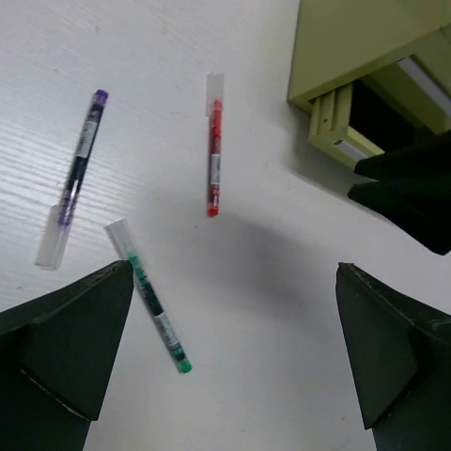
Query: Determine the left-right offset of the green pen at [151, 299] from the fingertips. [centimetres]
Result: Left by 7.2 cm
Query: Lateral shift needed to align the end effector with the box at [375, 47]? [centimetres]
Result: Right by 12.5 cm
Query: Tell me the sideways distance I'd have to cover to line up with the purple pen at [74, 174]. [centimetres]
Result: Left by 12.2 cm
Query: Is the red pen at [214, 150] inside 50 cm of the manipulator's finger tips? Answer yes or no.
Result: Yes
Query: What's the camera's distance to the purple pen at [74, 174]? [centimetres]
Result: Around 27.1 cm
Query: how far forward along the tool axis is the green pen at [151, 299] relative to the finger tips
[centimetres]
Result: Around 6.4 cm
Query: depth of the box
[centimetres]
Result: Around 34.3 cm
